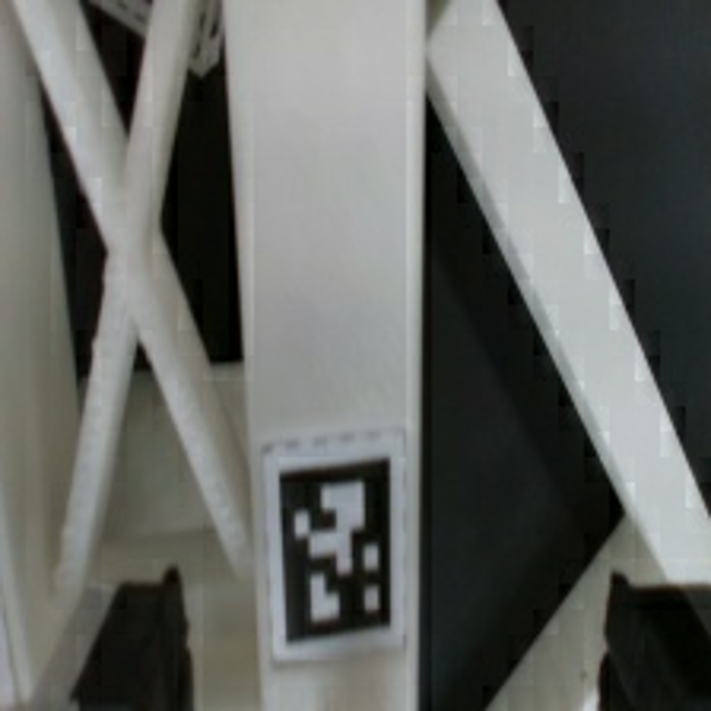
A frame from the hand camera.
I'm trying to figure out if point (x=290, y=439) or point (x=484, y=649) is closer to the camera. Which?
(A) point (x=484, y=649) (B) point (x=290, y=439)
(B)
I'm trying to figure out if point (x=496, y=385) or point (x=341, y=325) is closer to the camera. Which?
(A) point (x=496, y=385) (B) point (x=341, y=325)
(B)
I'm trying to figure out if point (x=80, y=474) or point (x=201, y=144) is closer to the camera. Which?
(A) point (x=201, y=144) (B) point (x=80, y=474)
(B)
